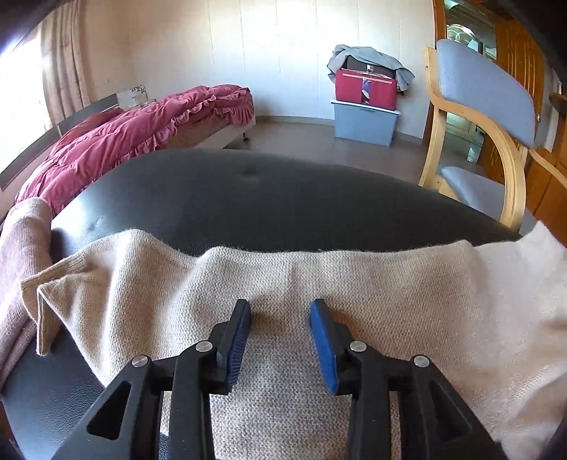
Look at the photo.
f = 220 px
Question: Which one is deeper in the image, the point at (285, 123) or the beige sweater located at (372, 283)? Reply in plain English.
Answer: The point at (285, 123) is more distant.

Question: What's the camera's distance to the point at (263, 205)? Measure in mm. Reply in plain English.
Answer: It's 195 millimeters away.

